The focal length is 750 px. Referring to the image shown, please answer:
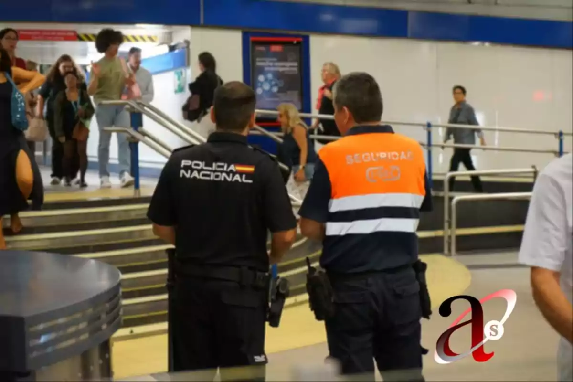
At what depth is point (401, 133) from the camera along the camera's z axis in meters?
10.9

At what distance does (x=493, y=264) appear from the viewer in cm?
716

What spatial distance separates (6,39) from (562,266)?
16.2 ft

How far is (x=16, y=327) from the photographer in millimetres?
1933

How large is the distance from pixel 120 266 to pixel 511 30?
8636mm

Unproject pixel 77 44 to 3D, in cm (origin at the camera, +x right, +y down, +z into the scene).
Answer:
(-275, -192, 981)

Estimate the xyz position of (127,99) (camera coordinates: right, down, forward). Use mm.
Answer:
(-1685, -968, 7910)

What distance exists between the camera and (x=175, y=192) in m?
2.58

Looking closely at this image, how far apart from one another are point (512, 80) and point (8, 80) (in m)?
9.21

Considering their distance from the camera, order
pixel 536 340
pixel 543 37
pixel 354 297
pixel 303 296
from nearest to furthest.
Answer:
pixel 354 297, pixel 536 340, pixel 303 296, pixel 543 37

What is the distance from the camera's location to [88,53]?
9.85 metres

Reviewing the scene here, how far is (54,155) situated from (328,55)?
4.23 meters

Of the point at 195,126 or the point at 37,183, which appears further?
the point at 195,126

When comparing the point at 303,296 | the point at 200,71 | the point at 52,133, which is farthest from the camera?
the point at 200,71

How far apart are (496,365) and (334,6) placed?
29.3ft

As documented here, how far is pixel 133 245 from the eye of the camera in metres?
5.64

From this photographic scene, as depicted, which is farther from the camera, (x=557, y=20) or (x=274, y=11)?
(x=557, y=20)

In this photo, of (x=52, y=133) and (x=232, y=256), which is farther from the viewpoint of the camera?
(x=52, y=133)

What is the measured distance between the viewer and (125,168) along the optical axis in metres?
7.73

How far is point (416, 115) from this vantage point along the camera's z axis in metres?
11.1

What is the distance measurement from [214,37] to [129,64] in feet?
5.04

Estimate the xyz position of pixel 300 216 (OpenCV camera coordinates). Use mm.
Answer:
(45, 83, 2486)

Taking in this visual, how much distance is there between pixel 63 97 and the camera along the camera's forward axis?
7.22 metres
